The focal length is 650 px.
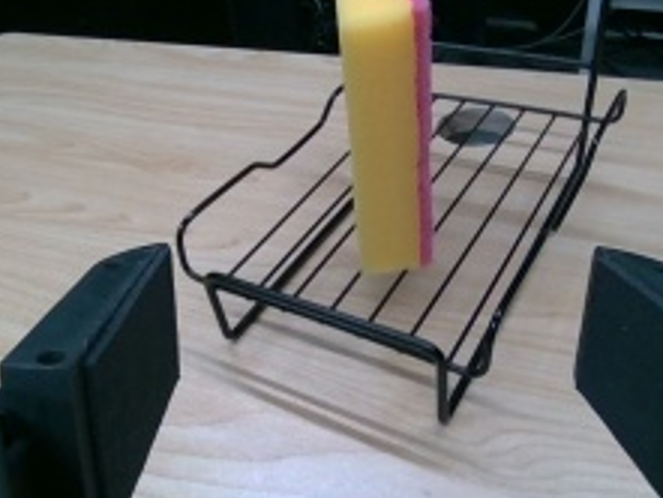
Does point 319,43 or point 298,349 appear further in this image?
point 319,43

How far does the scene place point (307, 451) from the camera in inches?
9.96

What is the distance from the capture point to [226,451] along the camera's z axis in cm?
25.8

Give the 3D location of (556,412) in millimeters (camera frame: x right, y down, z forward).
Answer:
(87, 64, 252)

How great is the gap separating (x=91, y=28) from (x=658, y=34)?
1485 millimetres

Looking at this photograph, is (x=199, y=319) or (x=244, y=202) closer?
(x=199, y=319)

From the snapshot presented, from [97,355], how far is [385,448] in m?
0.197

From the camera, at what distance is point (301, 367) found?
0.286 m

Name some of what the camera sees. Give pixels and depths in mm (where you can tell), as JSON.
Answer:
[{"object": "rack", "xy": [337, 301]}, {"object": "sponge", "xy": [382, 100], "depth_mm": 224}]

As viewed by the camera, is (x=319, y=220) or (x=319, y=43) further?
(x=319, y=43)

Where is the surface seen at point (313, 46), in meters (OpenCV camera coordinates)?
(-0.048, -0.533, 1.736)

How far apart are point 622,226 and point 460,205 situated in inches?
3.29

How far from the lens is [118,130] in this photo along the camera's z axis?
1.606 ft

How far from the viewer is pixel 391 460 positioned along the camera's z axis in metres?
0.245

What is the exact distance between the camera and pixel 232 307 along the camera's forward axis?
32.1 centimetres

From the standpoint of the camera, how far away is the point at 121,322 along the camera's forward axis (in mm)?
77

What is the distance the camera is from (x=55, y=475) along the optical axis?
0.069m

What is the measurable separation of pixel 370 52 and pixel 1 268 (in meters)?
0.270
